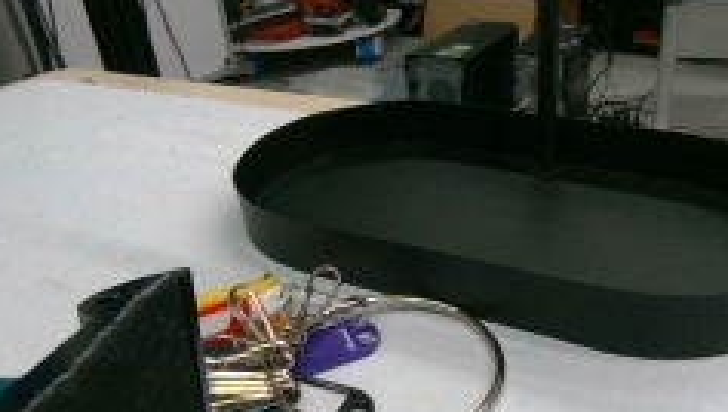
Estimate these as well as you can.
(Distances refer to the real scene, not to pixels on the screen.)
Based on this photo, what's the distance between point (572,81) and point (668,364)? Answer: 168.6 centimetres
Based on this photo, what's the distance between point (674,173) and point (59,336)? Answer: 31.3 centimetres
Based on this photo, what's the distance between point (176,41) and point (311,244)? Answer: 235.4 centimetres
Check whether the distance from the camera to point (572,81) is below 90 centimetres. Yes or no? Answer: No
Point (16,333): less than 50 centimetres from camera? Yes or no? Answer: Yes
What's the depth to point (59,336)? Answer: 30.2 centimetres
Which one is less deep in the scene, point (674,173) or point (176,41)? Answer: Point (674,173)
